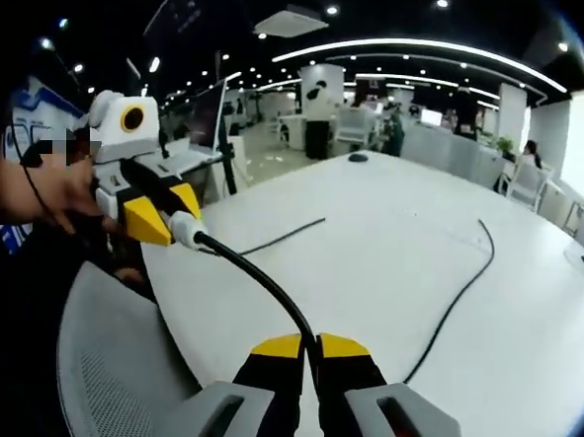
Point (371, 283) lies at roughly 0.327m from the camera.
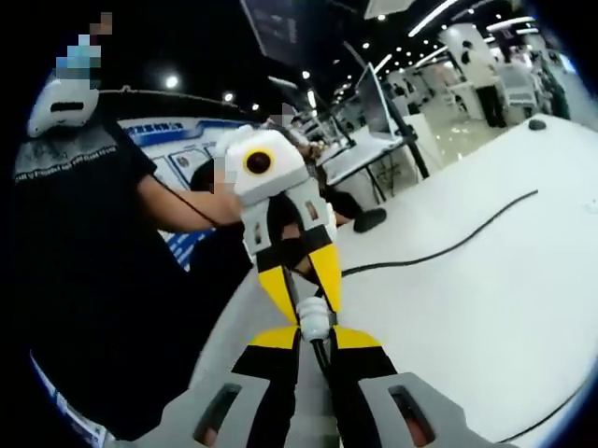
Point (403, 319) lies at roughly 0.251m from the camera.
